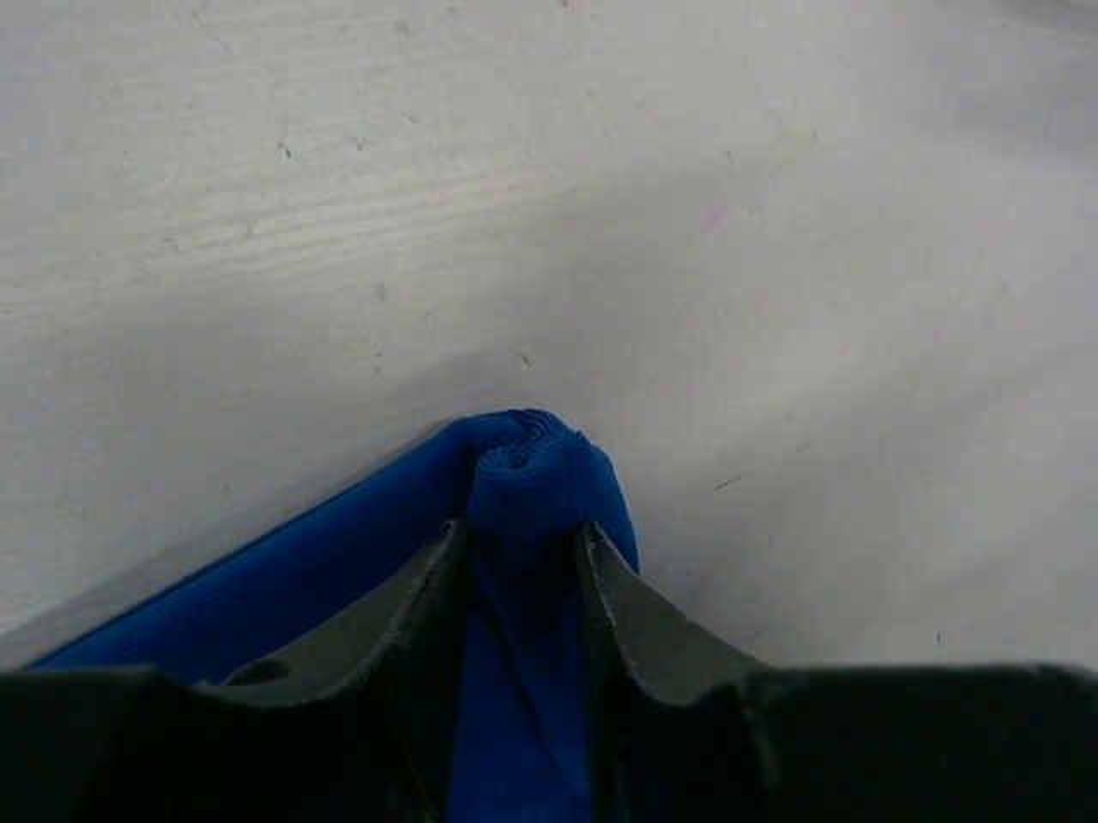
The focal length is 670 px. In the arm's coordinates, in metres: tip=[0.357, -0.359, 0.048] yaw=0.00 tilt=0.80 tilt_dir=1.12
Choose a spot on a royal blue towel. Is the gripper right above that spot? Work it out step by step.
Royal blue towel: pixel (524, 475)
Where the gripper would land: (523, 527)
Offset right in the picture ≈ -0.002 m
Offset up in the picture ≈ 0.013 m
Picture right, in the arm's axes = (cos(yaw), sin(yaw)) = (cos(0.00), sin(0.00)) = (1.000, 0.000)
Picture up, in the arm's axes = (-sin(yaw), cos(yaw)) = (0.000, 1.000)
Move = offset right × picture right + offset up × picture up = -0.002 × (1.000, 0.000) + 0.013 × (0.000, 1.000) = (-0.002, 0.013) m
Target = tip + move = (0.357, -0.359) + (-0.002, 0.013) = (0.355, -0.346) m
Length of the move = √((-0.002)² + 0.013²) = 0.013 m
Lined up (within 0.02 m)? 0.013 < 0.02, so yes
